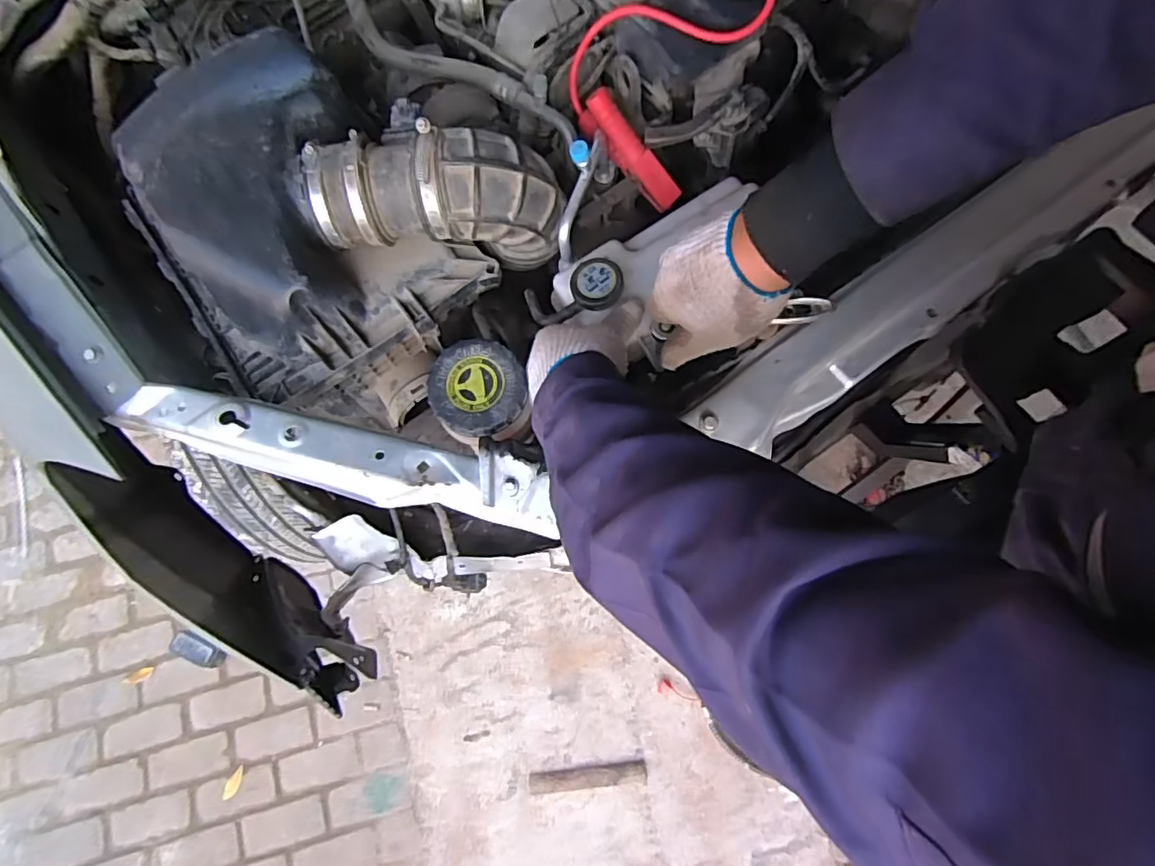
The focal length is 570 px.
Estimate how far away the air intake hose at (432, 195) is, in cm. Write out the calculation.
Edges: (300, 170), (565, 202)
Physical span ≈ 25.1 cm
Apparent span = sqrt((565 - 300)^2 + (202 - 170)^2) = 267 px
Depth = focal length * physical span / apparent span = 570 * 25.1 / 267 = 53.6 cm
